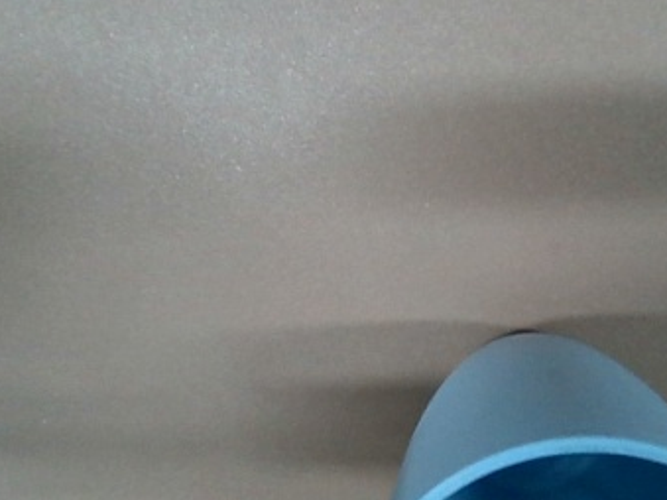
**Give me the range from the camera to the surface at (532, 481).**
0.221 m

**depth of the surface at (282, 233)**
0.229 m

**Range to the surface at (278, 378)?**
0.238 m

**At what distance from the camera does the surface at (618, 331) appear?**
0.218 m

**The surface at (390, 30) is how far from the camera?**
0.214 m

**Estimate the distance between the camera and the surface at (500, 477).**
0.222 m

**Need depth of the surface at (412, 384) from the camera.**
0.231 m

